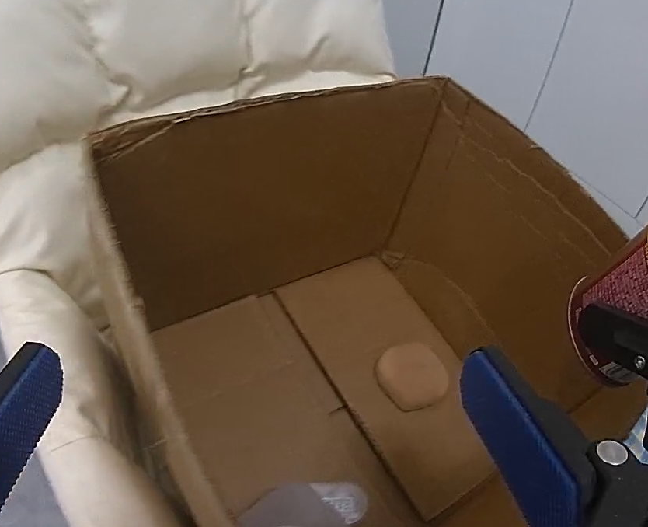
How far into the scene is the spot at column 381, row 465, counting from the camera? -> 0.366 metres
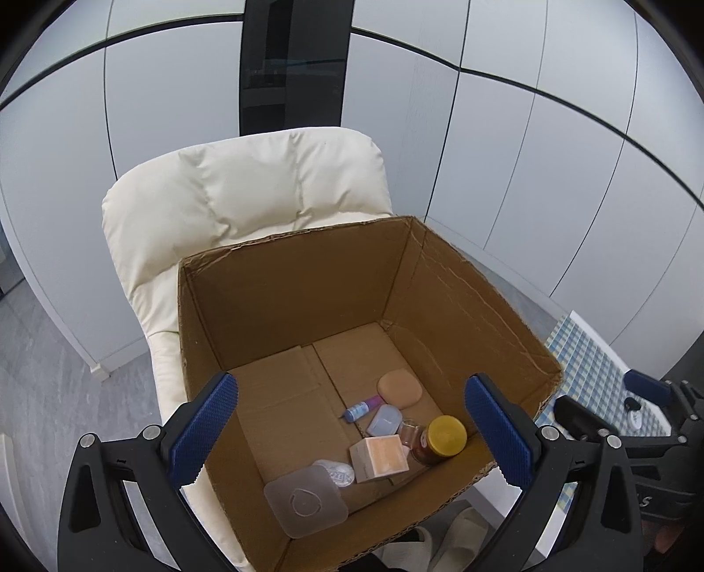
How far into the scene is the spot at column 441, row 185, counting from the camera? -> 1.422 metres
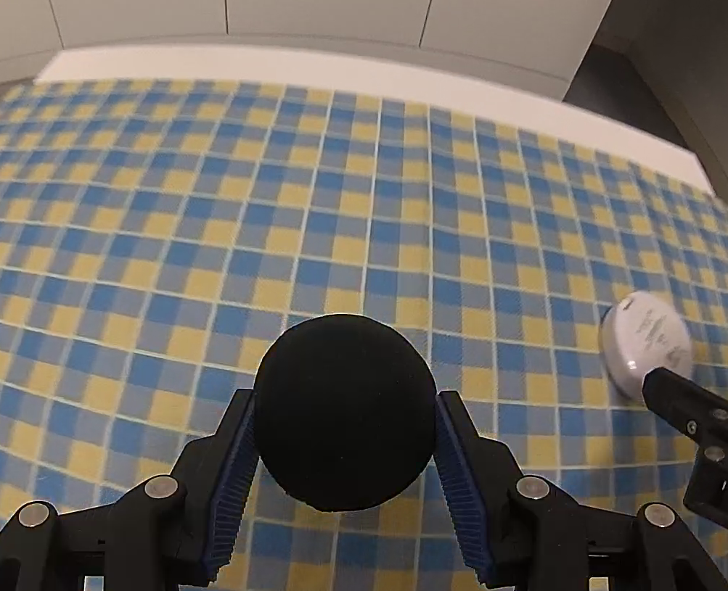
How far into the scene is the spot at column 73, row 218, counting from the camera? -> 0.180 metres
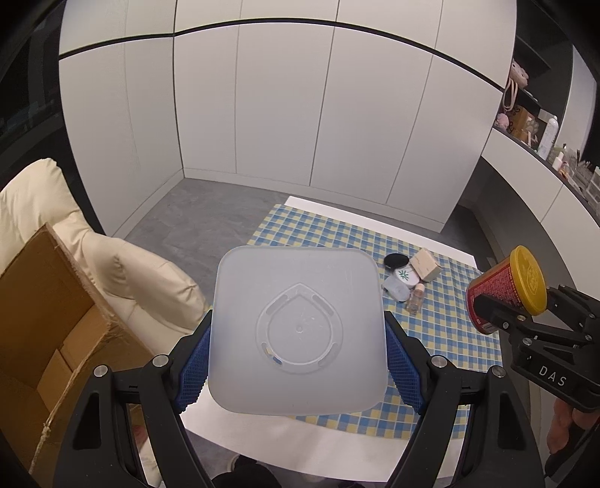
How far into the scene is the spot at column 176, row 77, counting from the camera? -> 0.908 metres
